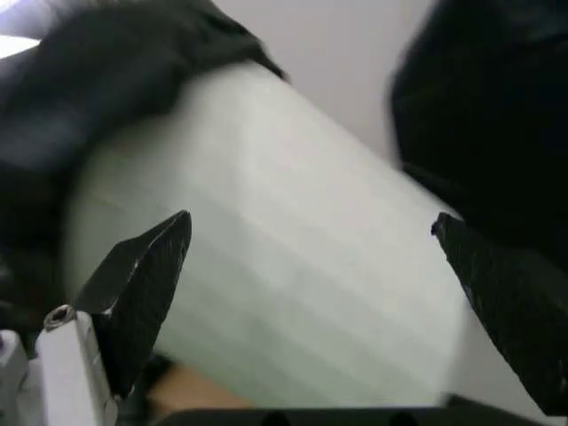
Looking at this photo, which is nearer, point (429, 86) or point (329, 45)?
point (429, 86)

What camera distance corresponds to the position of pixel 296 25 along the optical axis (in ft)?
1.483

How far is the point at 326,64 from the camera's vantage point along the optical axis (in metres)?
0.441

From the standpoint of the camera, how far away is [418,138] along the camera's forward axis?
35.1cm

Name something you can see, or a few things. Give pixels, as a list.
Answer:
- trash bin [284,222]

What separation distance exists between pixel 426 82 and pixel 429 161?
0.229 ft

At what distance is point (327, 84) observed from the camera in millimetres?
450

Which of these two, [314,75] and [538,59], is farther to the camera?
[314,75]

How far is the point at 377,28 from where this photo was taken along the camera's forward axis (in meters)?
0.381

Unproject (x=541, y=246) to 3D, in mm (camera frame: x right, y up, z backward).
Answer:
(290, -26, -315)

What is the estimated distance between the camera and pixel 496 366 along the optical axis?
1.360 ft

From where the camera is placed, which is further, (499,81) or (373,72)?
(373,72)

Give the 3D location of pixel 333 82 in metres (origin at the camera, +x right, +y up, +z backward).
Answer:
(0.081, 0.153, -0.442)

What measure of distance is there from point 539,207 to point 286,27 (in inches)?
15.08

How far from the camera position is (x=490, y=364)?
41.9 centimetres

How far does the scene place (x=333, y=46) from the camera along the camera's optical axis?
426 millimetres

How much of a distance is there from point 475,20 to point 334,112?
204 mm

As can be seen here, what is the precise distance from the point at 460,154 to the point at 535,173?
71 mm
